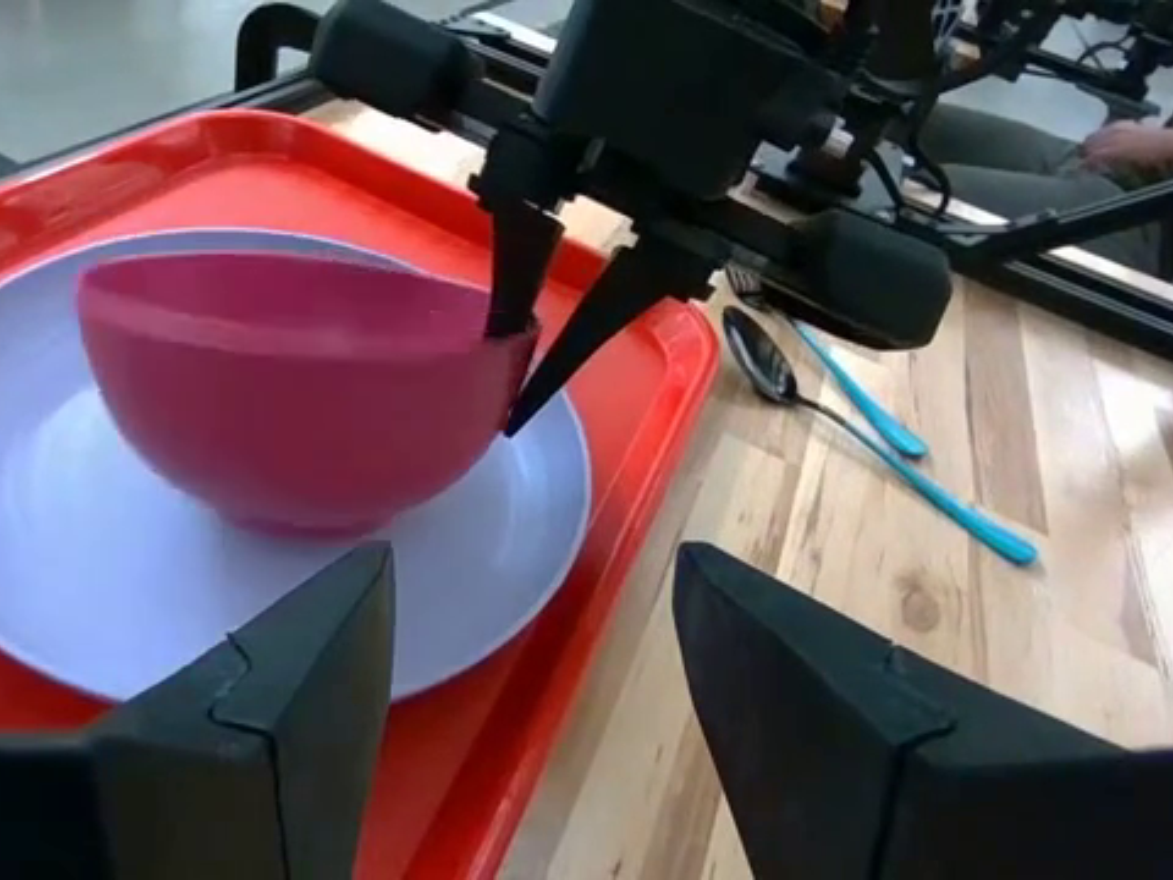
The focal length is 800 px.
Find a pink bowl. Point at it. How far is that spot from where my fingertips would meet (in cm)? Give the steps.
Where the fingertips would meet: at (547, 587), depth ~ 11.0 cm
Pink bowl: at (309, 387), depth ~ 21.1 cm
Ahead = object depth - fingertip depth = 21.1 - 11.0 = 10.1 cm
Right of the fingertips ~ -5.4 cm
Down from the fingertips ~ -3.5 cm
Distance = sqrt(ahead**2 + right**2 + down**2) = sqrt(10.1**2 + (-5.4)**2 + (-3.5)**2) = 12.0 cm
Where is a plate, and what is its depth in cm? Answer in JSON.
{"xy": [86, 565], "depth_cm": 27.4}
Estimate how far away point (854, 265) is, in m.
0.210
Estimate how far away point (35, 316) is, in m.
0.326
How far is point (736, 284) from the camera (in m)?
0.532
